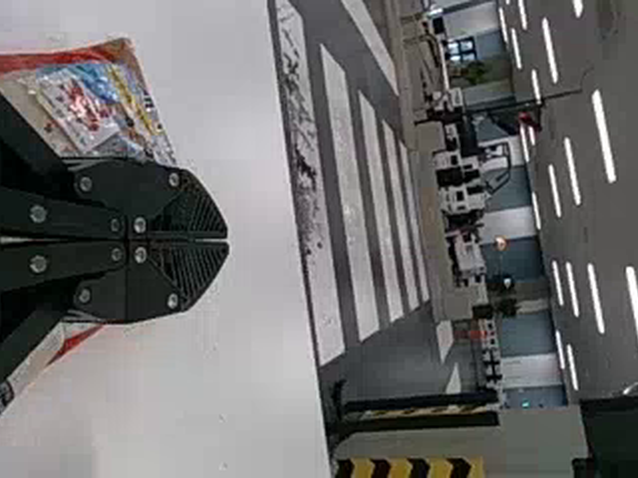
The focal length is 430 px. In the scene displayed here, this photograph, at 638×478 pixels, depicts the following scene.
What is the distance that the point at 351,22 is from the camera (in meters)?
4.308

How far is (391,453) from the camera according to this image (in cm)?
229.1

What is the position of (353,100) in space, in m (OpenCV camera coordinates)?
(0.323, -1.252, 3.892)

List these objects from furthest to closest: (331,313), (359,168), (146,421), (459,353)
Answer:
(459,353), (359,168), (331,313), (146,421)

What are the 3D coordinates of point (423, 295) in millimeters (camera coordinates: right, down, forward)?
(1433, 776, 5795)

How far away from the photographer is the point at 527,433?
2.231m

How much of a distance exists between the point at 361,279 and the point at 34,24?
10.273 ft

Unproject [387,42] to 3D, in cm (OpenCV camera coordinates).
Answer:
(99.8, -282.7, 613.2)

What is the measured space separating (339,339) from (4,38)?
257.1 cm

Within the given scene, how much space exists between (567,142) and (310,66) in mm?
6594

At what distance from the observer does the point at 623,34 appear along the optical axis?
14.218ft

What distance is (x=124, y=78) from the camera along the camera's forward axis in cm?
25.5

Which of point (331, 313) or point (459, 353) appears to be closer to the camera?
point (331, 313)

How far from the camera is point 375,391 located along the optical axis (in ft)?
10.589

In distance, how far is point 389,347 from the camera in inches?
149.00

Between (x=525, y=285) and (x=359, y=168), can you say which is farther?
(x=525, y=285)

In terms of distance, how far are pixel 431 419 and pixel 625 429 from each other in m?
0.960

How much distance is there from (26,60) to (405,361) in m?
4.349

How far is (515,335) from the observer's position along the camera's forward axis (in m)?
12.822

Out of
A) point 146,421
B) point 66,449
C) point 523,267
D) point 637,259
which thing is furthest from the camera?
point 523,267

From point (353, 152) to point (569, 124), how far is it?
569.4 cm

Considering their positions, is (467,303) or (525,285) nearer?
(467,303)

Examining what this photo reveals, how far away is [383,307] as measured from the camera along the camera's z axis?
12.445ft
